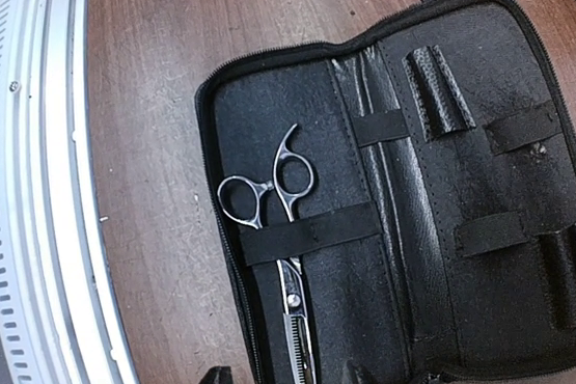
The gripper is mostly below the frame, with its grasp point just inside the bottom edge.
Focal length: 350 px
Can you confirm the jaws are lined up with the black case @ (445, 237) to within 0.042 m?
No.
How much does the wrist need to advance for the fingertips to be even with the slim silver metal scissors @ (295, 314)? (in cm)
Around 8.0 cm.
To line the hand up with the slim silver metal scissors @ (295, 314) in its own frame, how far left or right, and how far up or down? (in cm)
0.6 cm right, 4.7 cm down.
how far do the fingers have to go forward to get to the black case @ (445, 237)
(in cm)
Around 9.2 cm.
